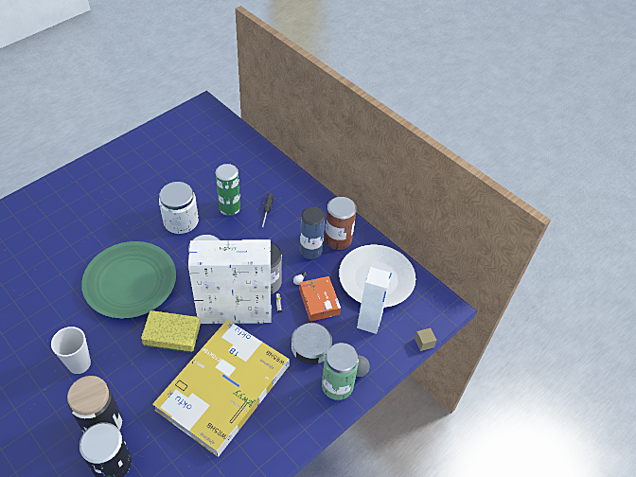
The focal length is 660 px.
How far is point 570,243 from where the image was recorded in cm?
256.8

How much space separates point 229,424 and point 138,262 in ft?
1.525

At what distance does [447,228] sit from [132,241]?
0.753 m

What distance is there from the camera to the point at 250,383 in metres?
1.321

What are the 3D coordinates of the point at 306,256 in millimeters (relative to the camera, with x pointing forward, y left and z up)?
(1546, 28, -41)

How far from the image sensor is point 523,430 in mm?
2097

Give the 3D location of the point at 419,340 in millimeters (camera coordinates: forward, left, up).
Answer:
(1412, -213, -214)

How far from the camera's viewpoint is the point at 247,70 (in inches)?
76.40

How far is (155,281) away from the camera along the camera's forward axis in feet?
4.894

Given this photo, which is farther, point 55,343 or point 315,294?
point 315,294

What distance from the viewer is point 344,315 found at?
1.467 m

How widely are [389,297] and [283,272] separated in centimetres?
24.7

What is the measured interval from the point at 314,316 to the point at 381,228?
0.488 metres

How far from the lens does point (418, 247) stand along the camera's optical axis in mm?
1763

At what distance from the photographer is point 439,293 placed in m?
1.516

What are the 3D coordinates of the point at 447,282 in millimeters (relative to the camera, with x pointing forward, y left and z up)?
(1751, -335, -114)

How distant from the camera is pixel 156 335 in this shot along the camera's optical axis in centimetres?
137.4

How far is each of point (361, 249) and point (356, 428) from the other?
75.7 cm

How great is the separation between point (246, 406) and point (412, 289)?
0.458m
